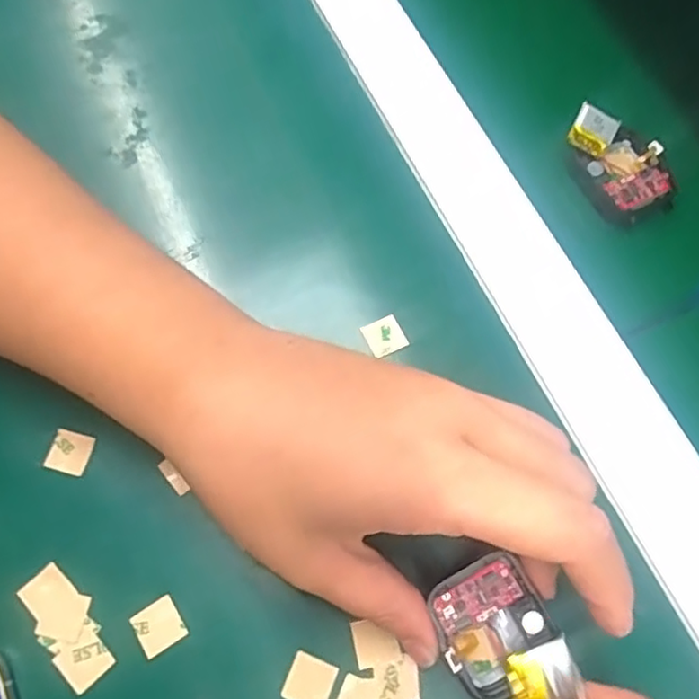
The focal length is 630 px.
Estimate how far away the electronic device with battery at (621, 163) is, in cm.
29.0
